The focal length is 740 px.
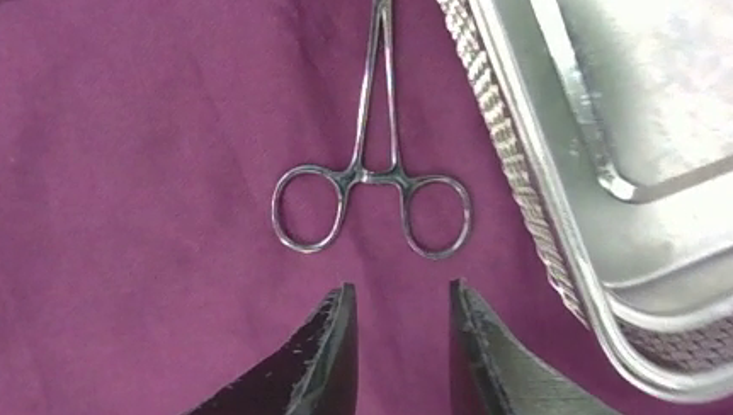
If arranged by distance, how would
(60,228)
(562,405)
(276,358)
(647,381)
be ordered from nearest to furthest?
1. (562,405)
2. (276,358)
3. (647,381)
4. (60,228)

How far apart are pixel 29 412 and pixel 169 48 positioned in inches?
4.92

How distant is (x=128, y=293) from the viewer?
0.241 m

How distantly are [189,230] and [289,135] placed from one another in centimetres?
4.5

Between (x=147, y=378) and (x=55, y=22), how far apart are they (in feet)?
0.387

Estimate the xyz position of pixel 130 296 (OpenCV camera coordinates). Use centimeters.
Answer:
(-7.6, 2.9, 24.1)

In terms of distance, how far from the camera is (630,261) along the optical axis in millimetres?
243

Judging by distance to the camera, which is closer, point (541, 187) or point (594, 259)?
point (541, 187)

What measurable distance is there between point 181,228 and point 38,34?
0.077m

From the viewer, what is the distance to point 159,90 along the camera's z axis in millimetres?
243

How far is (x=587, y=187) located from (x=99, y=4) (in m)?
0.171

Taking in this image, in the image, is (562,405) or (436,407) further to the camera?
(436,407)

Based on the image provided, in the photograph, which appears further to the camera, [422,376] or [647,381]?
[422,376]

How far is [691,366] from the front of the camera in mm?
184

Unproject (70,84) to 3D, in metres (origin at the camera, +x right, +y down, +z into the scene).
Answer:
(-0.094, -0.040, 0.242)

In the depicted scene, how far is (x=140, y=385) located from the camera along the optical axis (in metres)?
0.241

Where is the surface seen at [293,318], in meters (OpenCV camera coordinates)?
(-0.024, 0.037, 0.244)

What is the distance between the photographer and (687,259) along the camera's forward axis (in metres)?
0.243

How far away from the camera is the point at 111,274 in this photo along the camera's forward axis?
24.1cm

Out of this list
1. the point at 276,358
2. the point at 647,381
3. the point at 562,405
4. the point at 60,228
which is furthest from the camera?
the point at 60,228

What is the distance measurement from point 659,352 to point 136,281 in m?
0.161

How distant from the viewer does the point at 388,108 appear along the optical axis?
245mm

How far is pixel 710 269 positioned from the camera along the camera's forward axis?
240 mm
